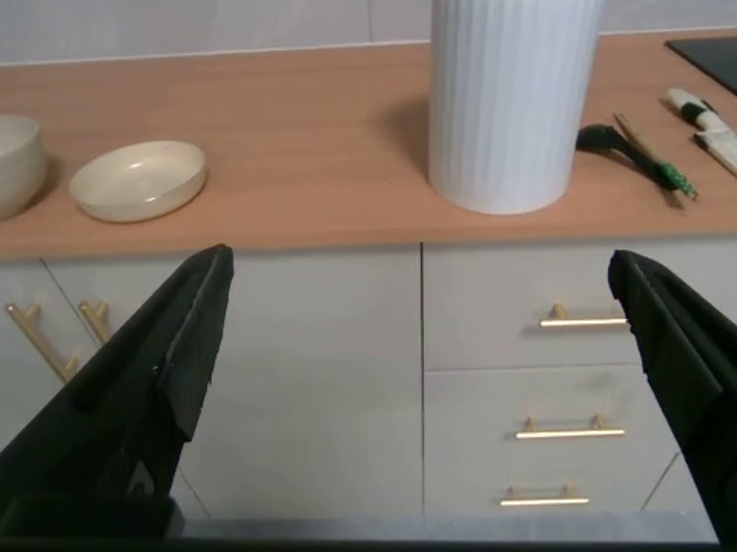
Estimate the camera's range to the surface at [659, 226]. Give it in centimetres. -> 44.3 centimetres
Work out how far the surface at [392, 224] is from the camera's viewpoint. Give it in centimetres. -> 45.9 centimetres
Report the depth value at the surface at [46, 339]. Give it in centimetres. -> 59.8 centimetres
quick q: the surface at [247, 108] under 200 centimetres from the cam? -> yes
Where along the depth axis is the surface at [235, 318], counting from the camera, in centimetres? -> 56.2 centimetres
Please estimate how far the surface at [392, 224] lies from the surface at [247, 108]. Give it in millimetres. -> 356 millimetres
